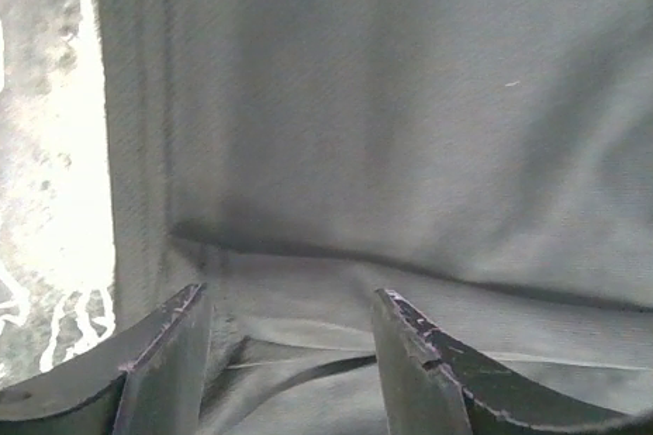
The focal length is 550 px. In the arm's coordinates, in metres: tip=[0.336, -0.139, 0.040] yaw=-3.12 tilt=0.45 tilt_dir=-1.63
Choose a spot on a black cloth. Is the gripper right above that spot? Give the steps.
Black cloth: at (463, 100)
Where the gripper would land: (290, 255)
Offset right in the image ≈ 0.049 m
Offset up in the image ≈ 0.050 m
Image right, in the arm's axes = (cos(yaw), sin(yaw)) = (cos(-3.12), sin(-3.12)) = (-1.000, -0.022)
Image up, in the arm's axes = (-sin(yaw), cos(yaw)) = (0.022, -1.000)
Move = offset right × image right + offset up × image up = 0.049 × (-1.000, -0.022) + 0.050 × (0.022, -1.000) = (-0.048, -0.051) m
New position = tip + move = (0.336, -0.139) + (-0.048, -0.051) = (0.288, -0.190) m
Distance to move = √((-0.048)² + (-0.051)²) = 0.070 m
Lined up (within 0.02 m)? 0.070 ≥ 0.02, so no
